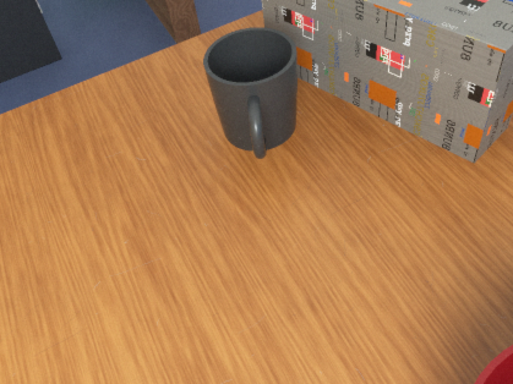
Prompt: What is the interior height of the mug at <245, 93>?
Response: 0.071 meters

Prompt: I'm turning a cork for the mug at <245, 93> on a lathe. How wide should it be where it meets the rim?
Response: 0.070 meters

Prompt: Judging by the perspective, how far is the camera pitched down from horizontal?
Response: 50 deg

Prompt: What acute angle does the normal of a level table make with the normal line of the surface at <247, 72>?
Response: 86 deg

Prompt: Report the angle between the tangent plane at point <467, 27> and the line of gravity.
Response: 89 deg

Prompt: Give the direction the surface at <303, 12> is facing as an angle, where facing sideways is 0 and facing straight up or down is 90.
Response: 0 deg

